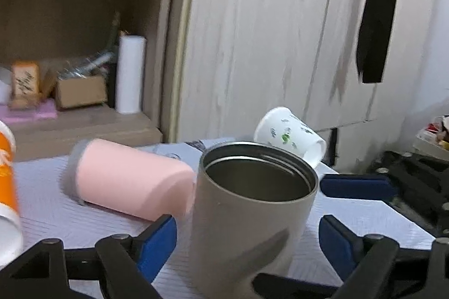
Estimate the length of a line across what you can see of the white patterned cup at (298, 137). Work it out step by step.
Physical size ≈ 10.0 cm
Edge pixels: (261, 120), (326, 150)
Size in pixels = sqrt((326 - 261)^2 + (150 - 120)^2) = 72 px
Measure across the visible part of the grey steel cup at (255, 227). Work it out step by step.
Physical size ≈ 6.9 cm
Edge pixels: (192, 216), (300, 235)
Size in pixels = sqrt((300 - 192)^2 + (235 - 216)^2) = 110 px
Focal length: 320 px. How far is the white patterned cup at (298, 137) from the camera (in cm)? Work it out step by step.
Distance = focal length * physical size / size in pixels = 320 * 10.0 / 72 = 44.4 cm
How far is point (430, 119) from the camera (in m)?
1.269
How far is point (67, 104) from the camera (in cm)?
66.4
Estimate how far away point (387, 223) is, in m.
0.348
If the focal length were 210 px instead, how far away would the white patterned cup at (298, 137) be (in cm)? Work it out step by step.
Distance = focal length * physical size / size in pixels = 210 * 10.0 / 72 = 29.2 cm
